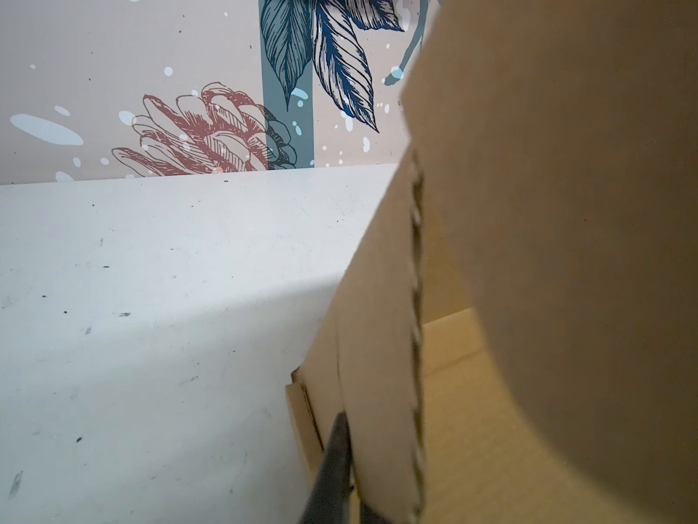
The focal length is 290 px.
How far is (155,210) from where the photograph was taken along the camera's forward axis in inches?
14.25

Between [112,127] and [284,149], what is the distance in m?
0.244

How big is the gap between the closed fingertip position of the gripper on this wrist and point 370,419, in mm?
35

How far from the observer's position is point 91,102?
0.392 meters

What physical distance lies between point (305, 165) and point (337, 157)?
0.069 metres

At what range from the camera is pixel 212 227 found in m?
0.352

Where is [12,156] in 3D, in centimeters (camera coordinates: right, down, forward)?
(-43.3, -12.7, 38.5)

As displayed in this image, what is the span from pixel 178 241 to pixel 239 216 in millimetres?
77

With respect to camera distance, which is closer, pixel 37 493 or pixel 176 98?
pixel 37 493

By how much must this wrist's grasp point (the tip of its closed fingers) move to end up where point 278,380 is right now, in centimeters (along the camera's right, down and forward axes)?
(-5.2, 3.1, 12.1)

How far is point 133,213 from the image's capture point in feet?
1.156

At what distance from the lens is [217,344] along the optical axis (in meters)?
0.233

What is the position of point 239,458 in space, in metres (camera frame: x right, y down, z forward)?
(-0.064, 0.108, 0.177)

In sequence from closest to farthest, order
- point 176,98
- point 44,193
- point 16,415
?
point 16,415 < point 44,193 < point 176,98

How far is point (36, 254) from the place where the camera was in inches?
11.10

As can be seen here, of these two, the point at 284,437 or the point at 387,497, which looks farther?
the point at 284,437

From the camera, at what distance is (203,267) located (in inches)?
11.71

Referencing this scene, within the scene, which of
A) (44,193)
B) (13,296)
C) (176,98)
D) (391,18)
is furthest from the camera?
(391,18)

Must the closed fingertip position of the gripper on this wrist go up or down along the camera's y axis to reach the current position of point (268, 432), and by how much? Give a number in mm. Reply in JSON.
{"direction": "down", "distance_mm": 52}

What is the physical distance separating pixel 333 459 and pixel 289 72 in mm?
528

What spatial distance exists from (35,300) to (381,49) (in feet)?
1.850

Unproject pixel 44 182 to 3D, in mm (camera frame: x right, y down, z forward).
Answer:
(-418, -102, 410)

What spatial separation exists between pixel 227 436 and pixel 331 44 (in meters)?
0.526

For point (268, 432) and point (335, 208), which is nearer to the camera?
point (268, 432)

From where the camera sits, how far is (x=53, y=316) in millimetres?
235

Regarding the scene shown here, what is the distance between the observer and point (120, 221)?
1.106ft

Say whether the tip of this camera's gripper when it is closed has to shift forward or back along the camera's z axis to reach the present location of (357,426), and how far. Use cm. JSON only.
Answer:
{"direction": "back", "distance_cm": 2.2}
